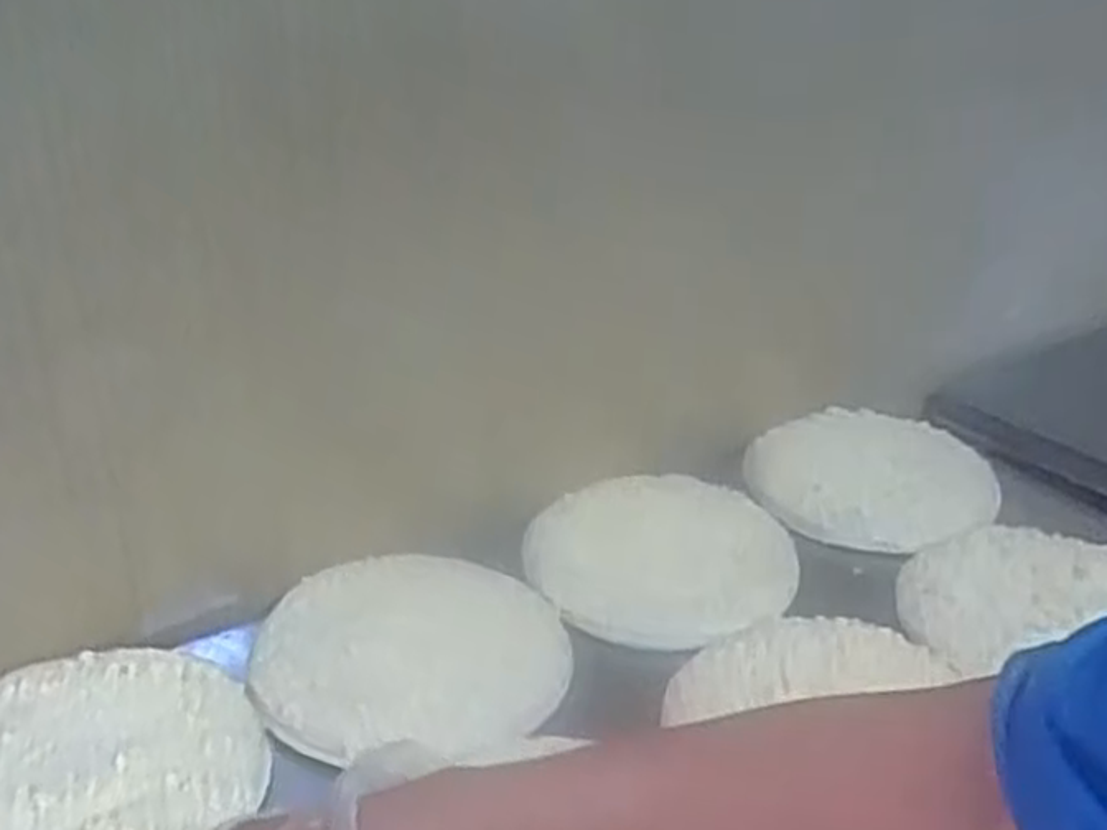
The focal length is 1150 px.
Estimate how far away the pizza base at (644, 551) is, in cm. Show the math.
Opposite edges: (521, 561), (798, 561)
Physical size ≈ 20.7 cm
Size in the image = 798 - 521 = 277 px
Depth = focal length × physical size / size in the image = 1150 × 20.7 / 277 = 85.9 cm
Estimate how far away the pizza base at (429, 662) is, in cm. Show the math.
Opposite edges: (246, 680), (572, 645)
Physical size ≈ 21.9 cm
Size in the image = √((572 - 246)² + (680 - 645)²) = 328 px
Depth = focal length × physical size / size in the image = 1150 × 21.9 / 328 = 76.8 cm
